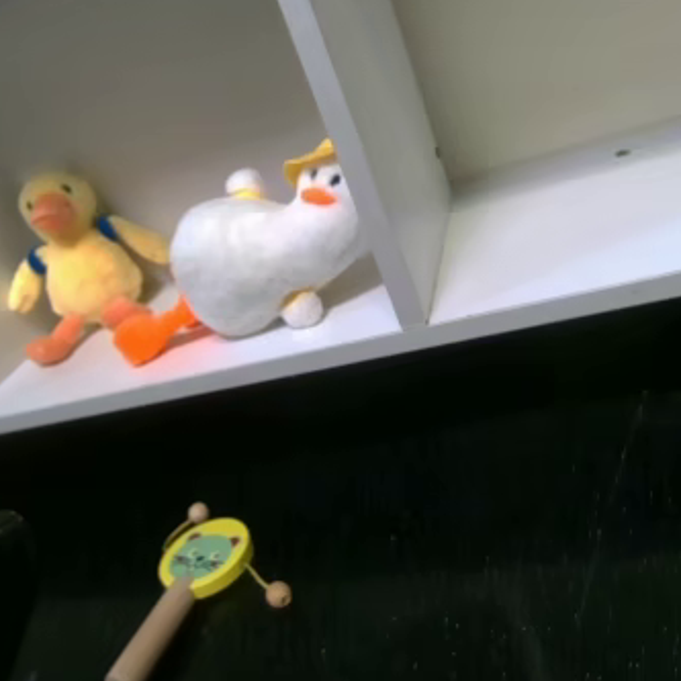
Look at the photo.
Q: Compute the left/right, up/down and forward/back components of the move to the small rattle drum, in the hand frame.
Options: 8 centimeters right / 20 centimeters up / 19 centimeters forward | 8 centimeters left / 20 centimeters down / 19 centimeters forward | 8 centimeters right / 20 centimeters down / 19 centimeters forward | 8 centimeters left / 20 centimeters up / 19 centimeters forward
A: 8 centimeters left / 20 centimeters down / 19 centimeters forward
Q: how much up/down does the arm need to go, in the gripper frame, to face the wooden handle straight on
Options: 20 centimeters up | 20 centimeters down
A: 20 centimeters down
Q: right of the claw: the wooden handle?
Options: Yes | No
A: No
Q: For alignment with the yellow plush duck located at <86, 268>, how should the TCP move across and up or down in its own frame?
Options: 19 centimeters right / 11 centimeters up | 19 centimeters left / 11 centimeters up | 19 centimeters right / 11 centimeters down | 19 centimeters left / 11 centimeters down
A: 19 centimeters left / 11 centimeters down
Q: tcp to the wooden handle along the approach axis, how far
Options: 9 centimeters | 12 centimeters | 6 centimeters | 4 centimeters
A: 12 centimeters
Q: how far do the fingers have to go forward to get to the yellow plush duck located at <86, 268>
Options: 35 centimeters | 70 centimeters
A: 35 centimeters
